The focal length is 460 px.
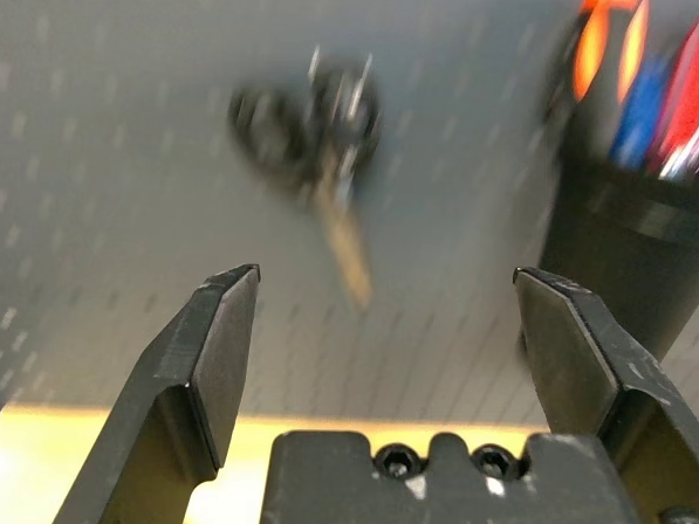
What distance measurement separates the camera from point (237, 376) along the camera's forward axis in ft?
0.345

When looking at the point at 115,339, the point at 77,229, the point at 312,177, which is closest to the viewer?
the point at 312,177

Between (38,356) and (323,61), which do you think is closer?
(323,61)

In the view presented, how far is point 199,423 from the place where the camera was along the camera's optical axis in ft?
0.269

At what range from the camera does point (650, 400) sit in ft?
0.250

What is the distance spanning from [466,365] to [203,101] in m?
0.269

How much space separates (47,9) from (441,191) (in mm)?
206

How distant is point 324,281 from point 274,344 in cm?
7.2

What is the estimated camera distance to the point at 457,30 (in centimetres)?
21.0

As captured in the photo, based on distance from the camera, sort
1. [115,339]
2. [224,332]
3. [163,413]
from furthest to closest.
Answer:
[115,339], [224,332], [163,413]

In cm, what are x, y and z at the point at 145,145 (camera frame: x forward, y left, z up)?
(24.0, 10.6, 6.1)

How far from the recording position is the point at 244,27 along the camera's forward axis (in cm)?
20.6

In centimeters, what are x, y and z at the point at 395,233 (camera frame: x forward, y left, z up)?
(28.1, -2.7, 1.8)

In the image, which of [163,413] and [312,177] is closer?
[163,413]

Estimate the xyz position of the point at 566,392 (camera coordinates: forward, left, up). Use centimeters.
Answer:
(9.7, -4.6, -2.8)

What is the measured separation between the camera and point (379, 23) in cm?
20.7

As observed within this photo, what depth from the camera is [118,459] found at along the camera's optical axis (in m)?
0.064

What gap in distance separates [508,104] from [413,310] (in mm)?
150

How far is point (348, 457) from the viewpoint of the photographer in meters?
0.062

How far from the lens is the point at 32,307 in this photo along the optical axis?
30.7 cm

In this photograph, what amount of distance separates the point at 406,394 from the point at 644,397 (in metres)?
0.319

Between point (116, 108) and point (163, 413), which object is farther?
point (116, 108)
